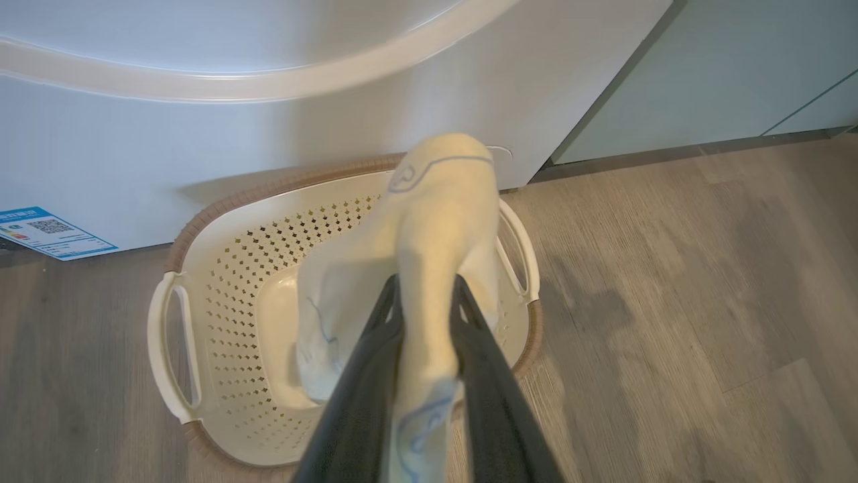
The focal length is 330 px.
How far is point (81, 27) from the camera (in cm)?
17.1
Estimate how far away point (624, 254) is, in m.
0.50
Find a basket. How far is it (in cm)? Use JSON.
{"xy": [242, 245], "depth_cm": 33.2}
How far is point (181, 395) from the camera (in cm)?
22.4
